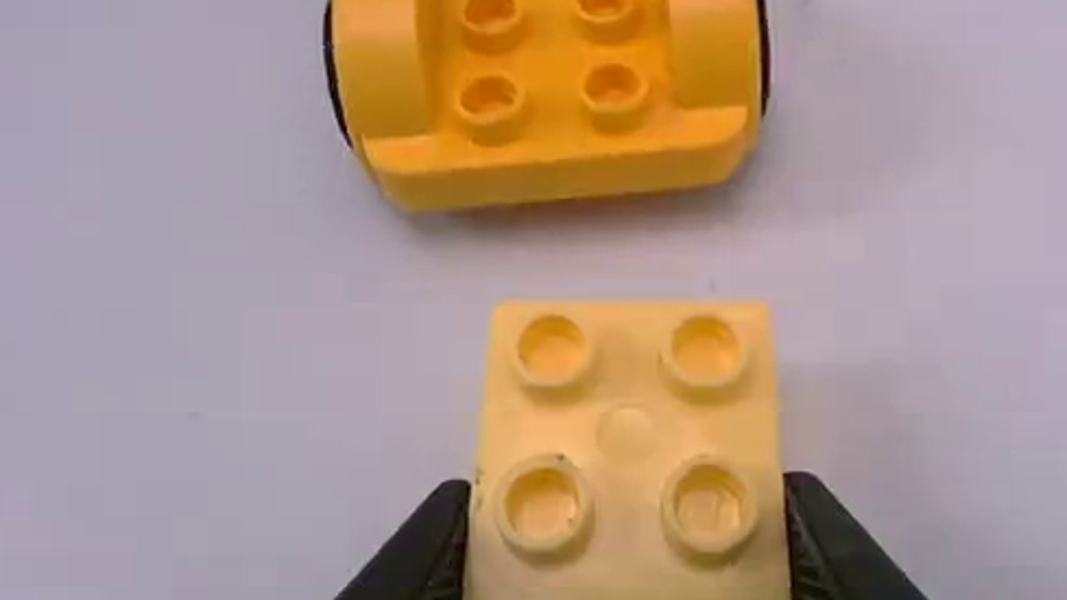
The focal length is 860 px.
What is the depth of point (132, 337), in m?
0.123
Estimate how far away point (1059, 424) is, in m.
0.109
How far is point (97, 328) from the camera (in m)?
0.124
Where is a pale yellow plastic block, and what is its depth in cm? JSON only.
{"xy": [629, 574], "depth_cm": 8.2}
